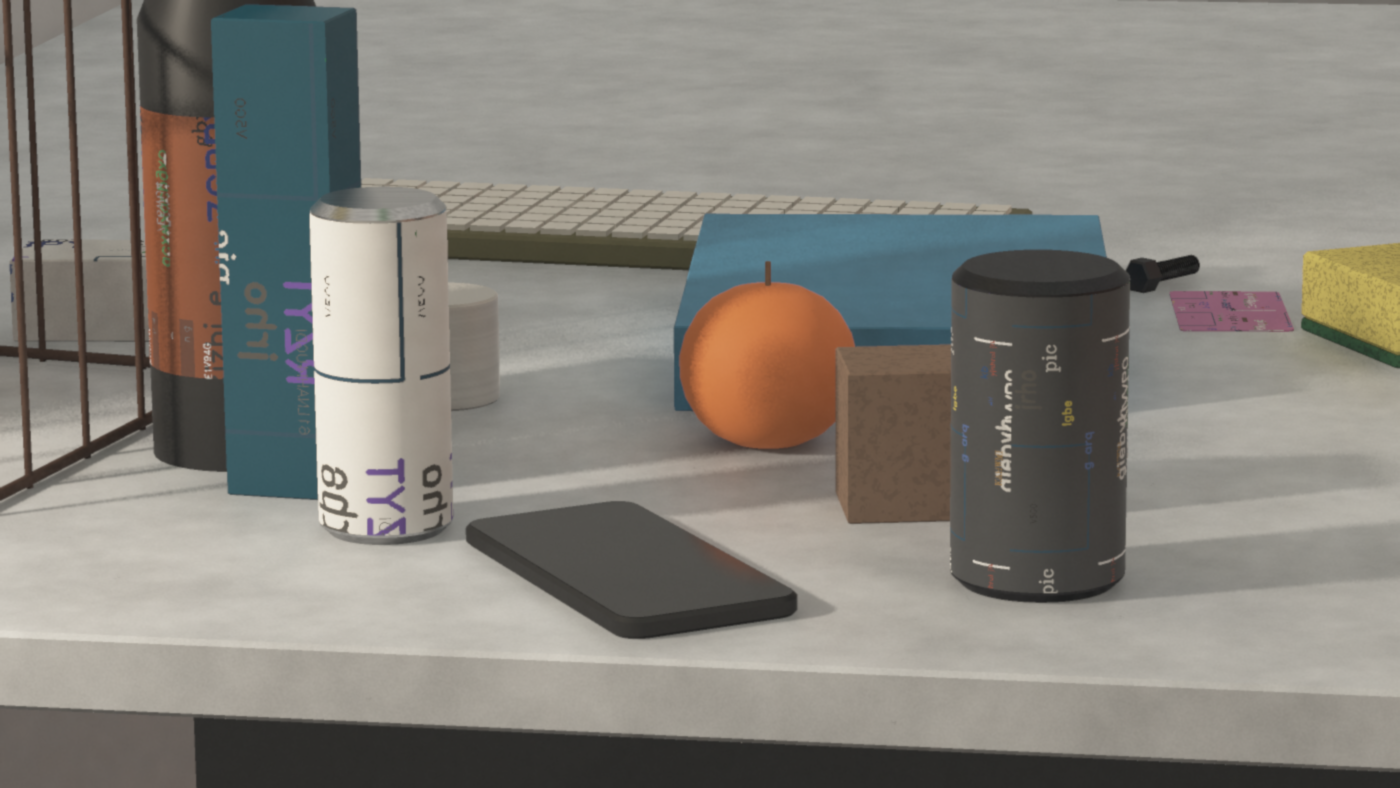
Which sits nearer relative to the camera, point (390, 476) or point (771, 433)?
point (390, 476)

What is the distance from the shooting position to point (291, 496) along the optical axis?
172.4 cm

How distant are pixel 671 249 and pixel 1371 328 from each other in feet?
1.26

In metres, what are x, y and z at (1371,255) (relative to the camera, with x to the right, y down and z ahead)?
(0.316, -0.065, 1.990)

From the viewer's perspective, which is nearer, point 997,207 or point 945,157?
point 997,207

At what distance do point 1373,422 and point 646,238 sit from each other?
1.529 feet

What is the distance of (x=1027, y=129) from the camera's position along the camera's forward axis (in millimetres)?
2536

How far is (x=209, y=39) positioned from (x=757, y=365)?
26.3cm

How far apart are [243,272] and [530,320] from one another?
35.1cm

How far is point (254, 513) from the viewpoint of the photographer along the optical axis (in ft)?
5.59

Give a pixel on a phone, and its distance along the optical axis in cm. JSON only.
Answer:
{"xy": [631, 569], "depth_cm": 159.1}

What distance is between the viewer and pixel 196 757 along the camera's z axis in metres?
4.13

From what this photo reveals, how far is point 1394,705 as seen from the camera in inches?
57.74

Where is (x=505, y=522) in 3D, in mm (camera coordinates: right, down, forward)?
(-76, 50, 1656)

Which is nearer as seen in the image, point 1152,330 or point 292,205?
point 292,205

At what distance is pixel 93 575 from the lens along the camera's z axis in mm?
1618

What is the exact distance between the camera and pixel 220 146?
5.564 feet

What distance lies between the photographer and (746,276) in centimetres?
195.3
